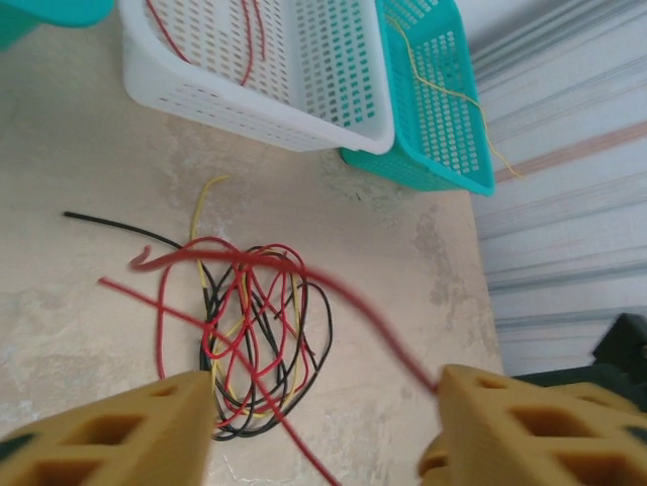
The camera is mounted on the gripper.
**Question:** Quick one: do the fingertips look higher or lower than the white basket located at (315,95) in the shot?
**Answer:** lower

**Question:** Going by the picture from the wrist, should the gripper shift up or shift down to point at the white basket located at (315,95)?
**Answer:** up

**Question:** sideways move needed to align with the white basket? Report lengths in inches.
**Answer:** 0.3 inches to the left

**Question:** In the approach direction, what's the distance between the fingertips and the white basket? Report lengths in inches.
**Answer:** approx. 15.8 inches

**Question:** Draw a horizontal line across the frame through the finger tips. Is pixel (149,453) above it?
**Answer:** no

